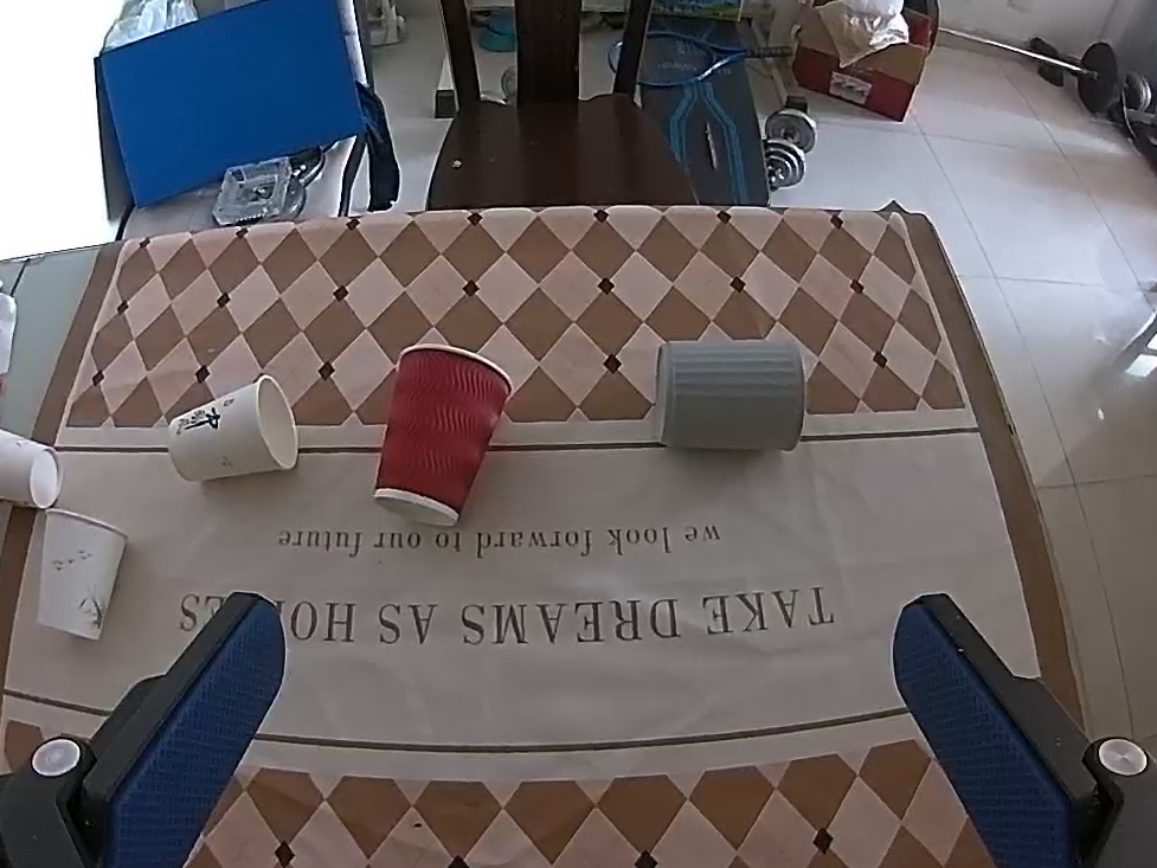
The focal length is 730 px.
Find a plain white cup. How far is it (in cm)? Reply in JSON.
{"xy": [6, 465], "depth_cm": 45.9}
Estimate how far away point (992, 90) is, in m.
2.174
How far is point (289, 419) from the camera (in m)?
0.553
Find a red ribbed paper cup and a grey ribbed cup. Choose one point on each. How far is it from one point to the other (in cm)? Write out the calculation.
Red ribbed paper cup: at (439, 441), depth ≈ 48.1 cm
Grey ribbed cup: at (730, 397), depth ≈ 50.0 cm
Offset across the image ≈ 19.9 cm
Depth offset = 50.0 - 48.1 = 1.9 cm
Total distance = sqrt(offset across the image^2 + depth offset^2) = sqrt(19.9^2 + 1.9^2) = 20.0 cm
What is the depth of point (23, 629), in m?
0.441
